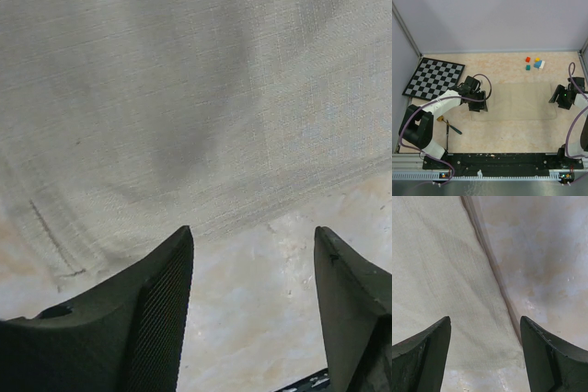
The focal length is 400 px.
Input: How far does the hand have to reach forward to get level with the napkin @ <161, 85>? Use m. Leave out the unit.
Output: 0.055
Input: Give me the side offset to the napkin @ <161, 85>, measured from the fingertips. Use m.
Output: 0.038 to the left
